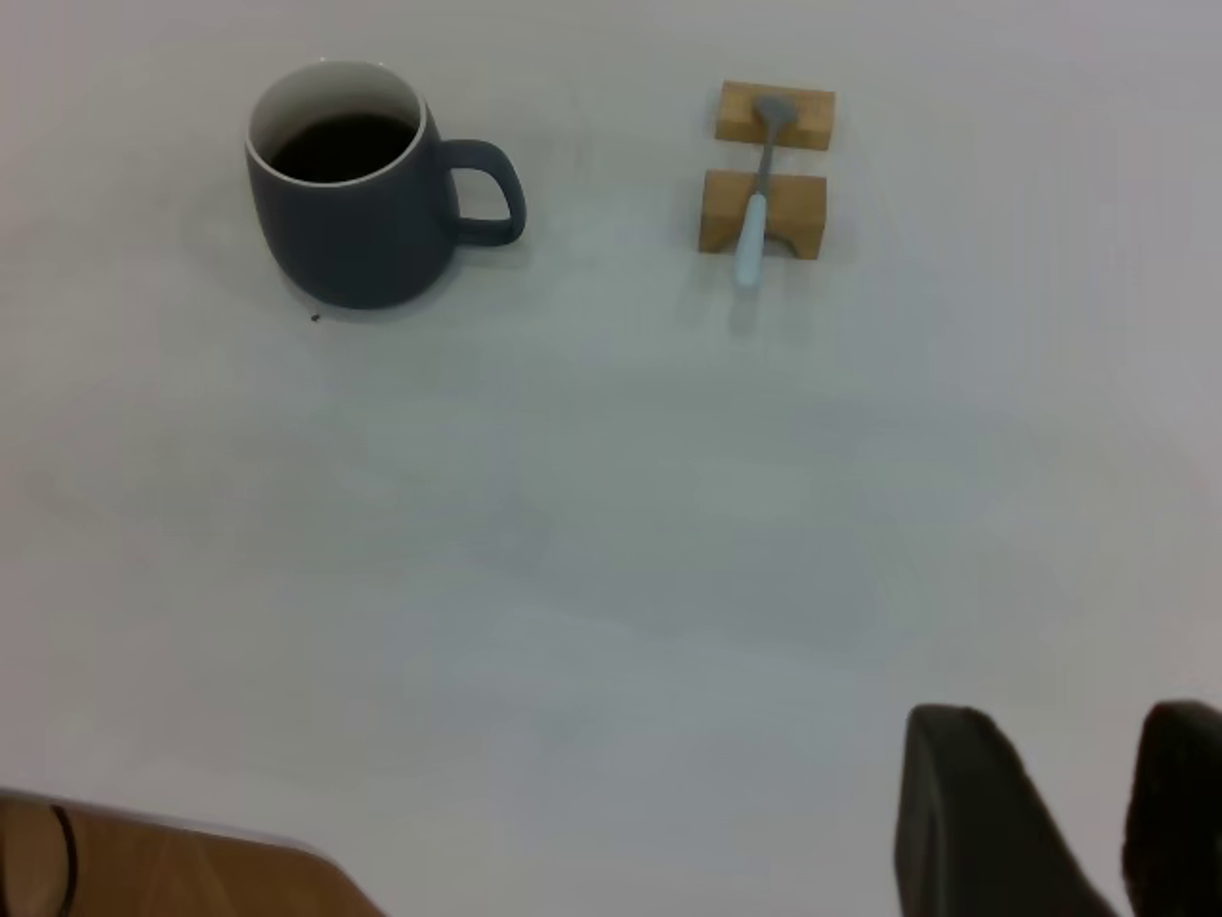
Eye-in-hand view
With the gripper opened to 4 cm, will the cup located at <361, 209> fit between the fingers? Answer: No.
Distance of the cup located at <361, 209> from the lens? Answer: About 51.1 cm.
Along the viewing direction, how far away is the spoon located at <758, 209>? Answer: About 54.7 cm.
